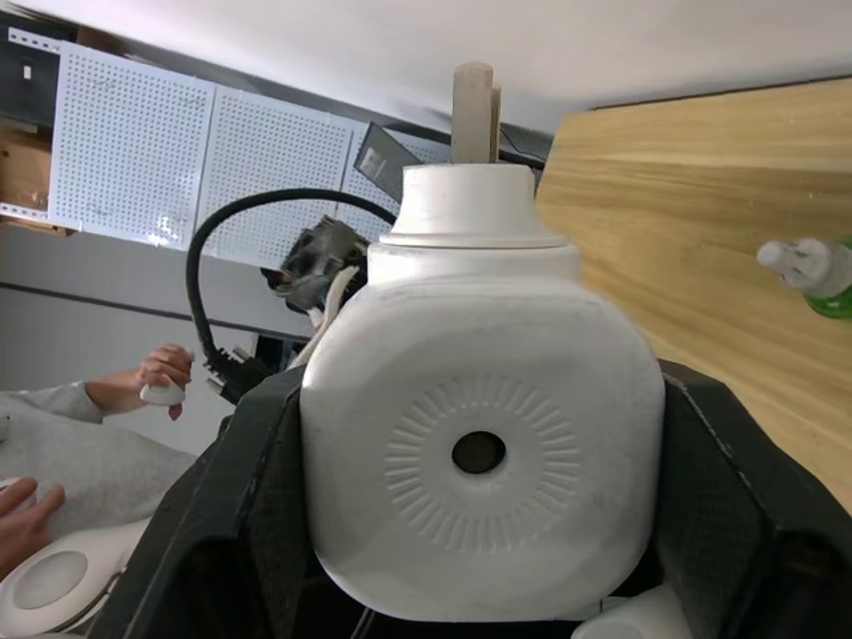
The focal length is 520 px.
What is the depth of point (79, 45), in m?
1.119
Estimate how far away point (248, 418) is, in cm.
7.4
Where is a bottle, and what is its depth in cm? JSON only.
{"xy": [481, 402], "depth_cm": 7.6}
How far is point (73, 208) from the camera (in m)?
1.280
